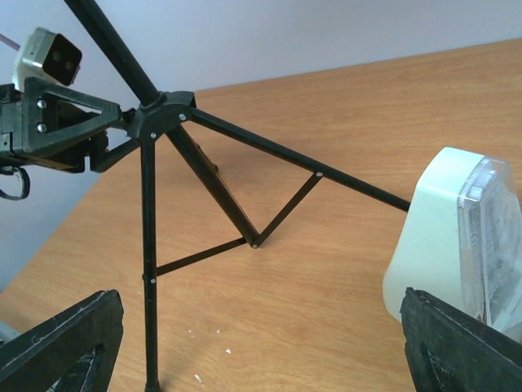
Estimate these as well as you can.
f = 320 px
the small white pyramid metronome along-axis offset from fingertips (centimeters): 9
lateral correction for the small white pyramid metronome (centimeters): right 12
